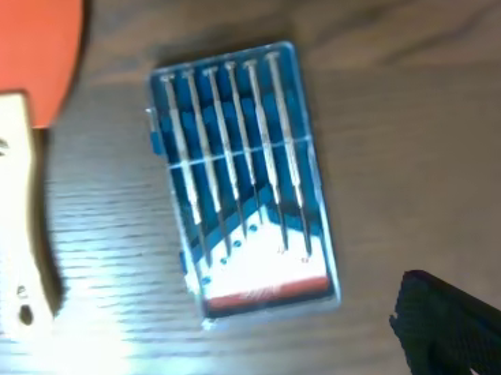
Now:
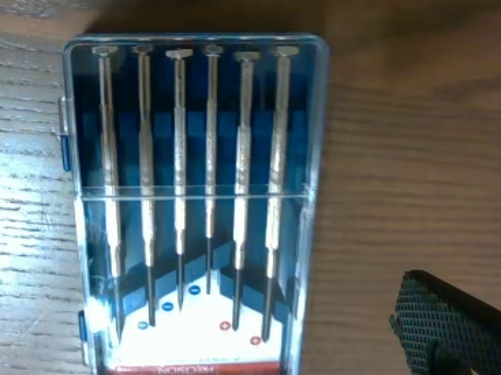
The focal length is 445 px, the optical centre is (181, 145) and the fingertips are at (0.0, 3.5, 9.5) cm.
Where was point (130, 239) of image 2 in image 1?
[203, 194]
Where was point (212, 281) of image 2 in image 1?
[262, 215]
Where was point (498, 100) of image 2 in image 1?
[418, 58]
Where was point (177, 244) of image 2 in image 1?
[234, 191]
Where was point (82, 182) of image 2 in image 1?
[168, 158]
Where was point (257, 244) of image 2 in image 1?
[286, 183]
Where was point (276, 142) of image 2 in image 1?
[280, 111]
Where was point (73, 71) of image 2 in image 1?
[152, 92]
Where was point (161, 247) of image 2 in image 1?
[224, 195]
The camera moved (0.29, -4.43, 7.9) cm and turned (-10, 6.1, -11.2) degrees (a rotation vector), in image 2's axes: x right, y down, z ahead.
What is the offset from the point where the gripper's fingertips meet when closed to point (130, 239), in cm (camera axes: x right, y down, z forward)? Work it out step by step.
Match in image 1: (203, 194)
Lens distortion: small
Corrected for the turn = (203, 194) rotated by (10, -6.1, 11.2) degrees = (153, 115)
Shift in y = 115 − 239 = -124 px
Pixels from centre = 115 − 145 = -30 px
Depth = (focal length × move down − pixels from centre × move ahead) / shift = (445 × (-4.43) − (-30) × 7.9) / (-124) = (-1971.35 − (-237)) / (-124) = -1734.35 / (-124) = 14.0 cm
Right of the camera = (x − centre x) × depth / focal length = (130 − 181) × 14.0 / 445 = -1.6 cm
Down from the camera = (y − centre y) × depth / focal length = (239 − 145) × 14.0 / 445 = 3.0 cm
Offset = (right, down, depth) − fingertips = (-1.6, 3.0, 14.0) − (0.0, 3.5, 9.5) = (-1.6, -0.5, 4.5) cm
Between the fingers? no
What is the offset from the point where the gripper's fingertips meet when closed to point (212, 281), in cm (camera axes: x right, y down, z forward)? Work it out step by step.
Match in image 1: (262, 215)
Lens distortion: small
Corrected for the turn = (262, 215) rotated by (10, -6.1, 11.2) degrees = (206, 146)
Shift in y = 146 − 281 = -135 px
Pixels from centre = 146 − 145 = 1 px
Depth = (focal length × move down − pixels from centre × move ahead) / shift = (445 × (-4.43) − 1 × 7.9) / (-135) = (-1971.35 − 7.9) / (-135) = -1979.25 / (-135) = 14.7 cm
Right of the camera = (x − centre x) × depth / focal length = (212 − 181) × 14.7 / 445 = 1.0 cm
Down from the camera = (y − centre y) × depth / focal length = (281 − 145) × 14.7 / 445 = 4.5 cm
Offset = (right, down, depth) − fingertips = (1.0, 4.5, 14.7) − (0.0, 3.5, 9.5) = (1.0, 1.0, 5.2) cm
Between the fingers? no
